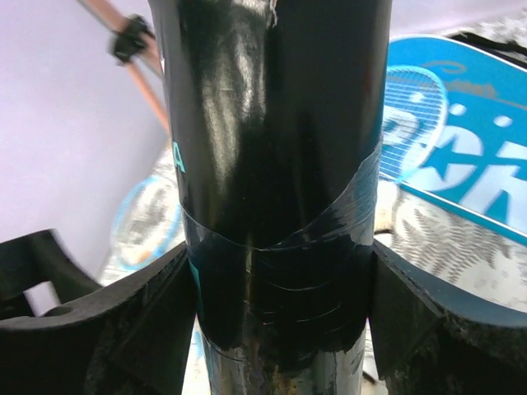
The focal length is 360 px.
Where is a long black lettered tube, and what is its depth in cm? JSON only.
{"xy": [276, 61], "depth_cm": 7.5}
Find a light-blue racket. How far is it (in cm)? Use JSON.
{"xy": [414, 118], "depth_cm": 51.2}
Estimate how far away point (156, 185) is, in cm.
81.4
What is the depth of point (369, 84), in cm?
8.6
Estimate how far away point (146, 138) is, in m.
0.942
